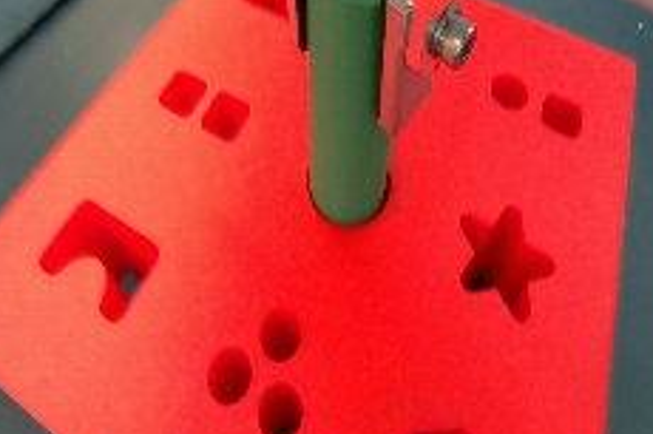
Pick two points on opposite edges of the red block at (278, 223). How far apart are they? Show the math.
Real span ≈ 24.2 cm
Edge pixels: (16, 201), (616, 252)
Apparent span = √((616 − 16)² + (252 − 201)²) = 602 px
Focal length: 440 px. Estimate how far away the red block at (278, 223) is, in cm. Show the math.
Depth = focal length × real span / apparent span = 440 × 24.2 / 602 = 17.7 cm
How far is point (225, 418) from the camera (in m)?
0.143
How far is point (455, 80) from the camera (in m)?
0.214
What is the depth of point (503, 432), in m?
0.142
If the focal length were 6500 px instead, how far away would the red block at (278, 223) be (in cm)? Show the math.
Depth = focal length × real span / apparent span = 6500 × 24.2 / 602 = 261.3 cm
